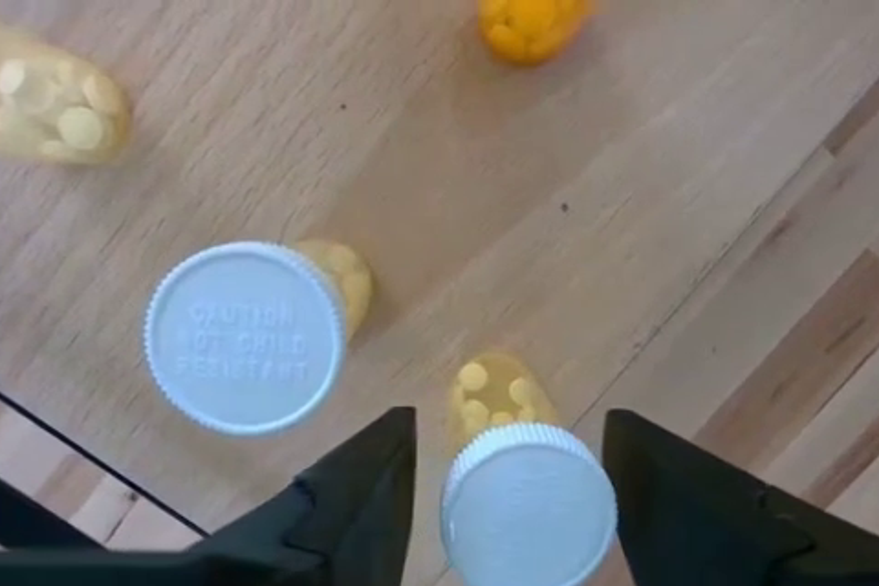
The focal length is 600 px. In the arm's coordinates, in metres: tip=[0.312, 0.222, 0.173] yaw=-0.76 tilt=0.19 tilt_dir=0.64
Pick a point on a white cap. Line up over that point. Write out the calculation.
White cap: pixel (530, 513)
Going straight down, the gripper lands at: (521, 438)
Offset right in the picture: about -0.002 m
Offset up in the picture: about -0.002 m
Picture right, in the arm's axes = (cos(yaw), sin(yaw)) = (cos(-0.76), sin(-0.76)) = (0.725, -0.689)
Picture up, in the arm's axes = (-sin(yaw), cos(yaw)) = (0.689, 0.725)
Move = offset right * picture right + offset up * picture up = -0.002 * (0.725, -0.689) + (-0.002) * (0.689, 0.725) = (-0.003, 0.000) m
Goal = tip + move = (0.312, 0.222) + (-0.003, 0.000) = (0.309, 0.222) m
Distance to move = sqrt((-0.003)^2 + 0.000^2) = 0.003 m
Already lined up (within 0.02 m)? 0.003 < 0.02, so yes
